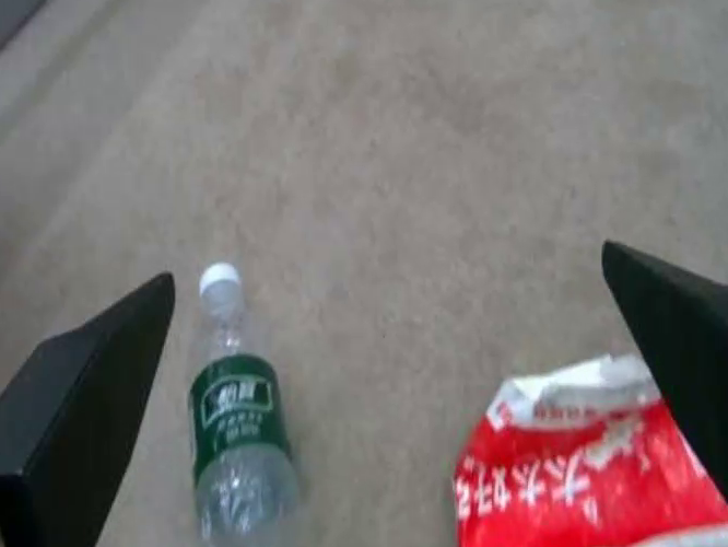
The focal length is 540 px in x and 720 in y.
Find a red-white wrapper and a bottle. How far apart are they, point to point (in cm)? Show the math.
Red-white wrapper: at (583, 490), depth ≈ 29.1 cm
Bottle: at (247, 490), depth ≈ 28.8 cm
Offset across the image ≈ 18.1 cm
Depth offset = 29.1 − 28.8 = 0.3 cm
Straight-line distance = √(offset across the image² + depth offset²) = √(18.1² + 0.3²) = 18.1 cm
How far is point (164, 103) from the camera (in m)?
0.622
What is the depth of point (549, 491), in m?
0.295
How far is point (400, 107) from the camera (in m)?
0.529
